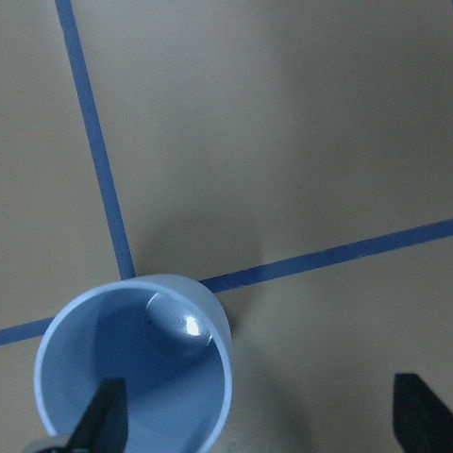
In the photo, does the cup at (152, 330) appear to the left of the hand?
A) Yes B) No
A) Yes

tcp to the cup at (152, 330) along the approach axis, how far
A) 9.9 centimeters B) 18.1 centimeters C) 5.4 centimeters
A) 9.9 centimeters

